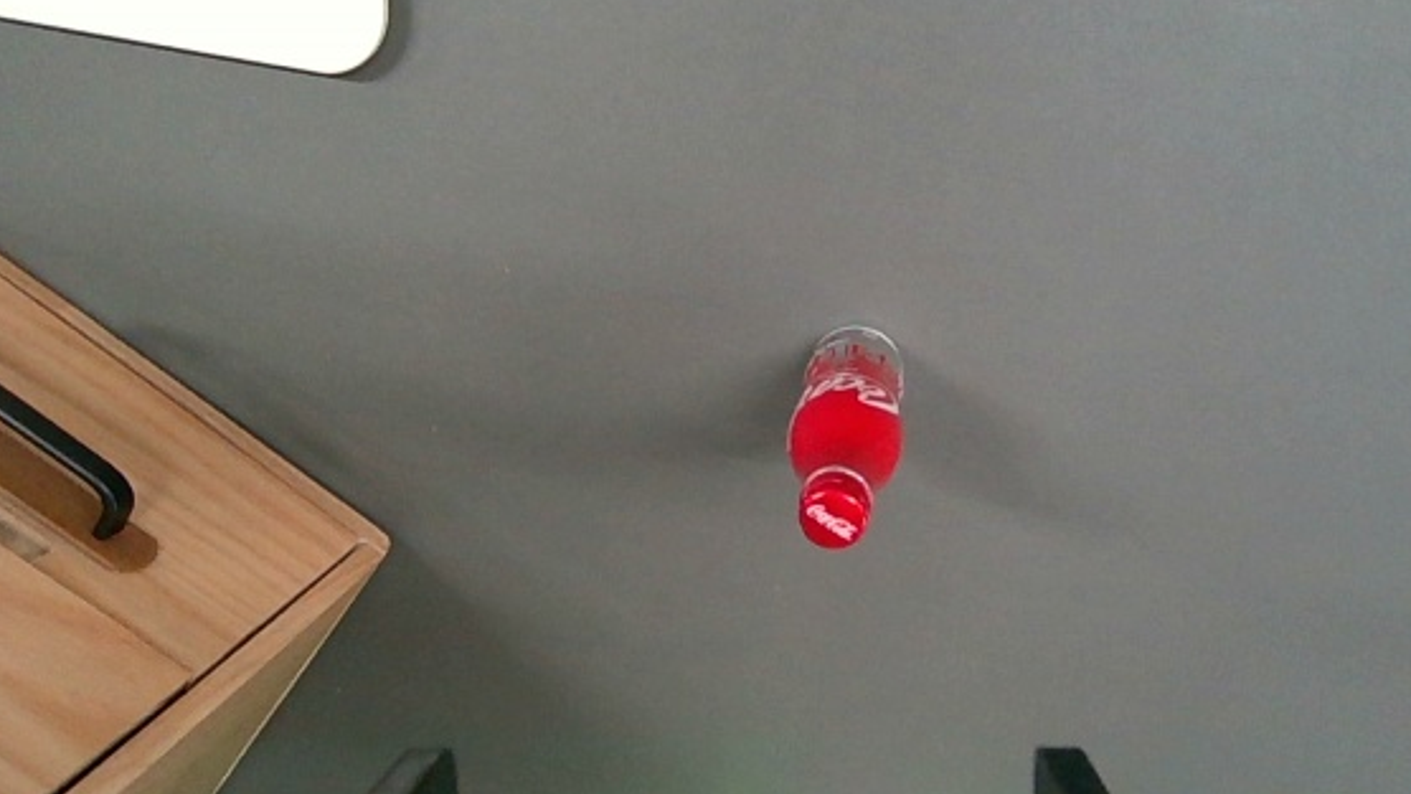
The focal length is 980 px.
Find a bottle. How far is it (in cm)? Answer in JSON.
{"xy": [843, 424], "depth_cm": 41.0}
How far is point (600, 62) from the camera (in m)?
0.497
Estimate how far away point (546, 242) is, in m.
0.535
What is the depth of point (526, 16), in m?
0.492
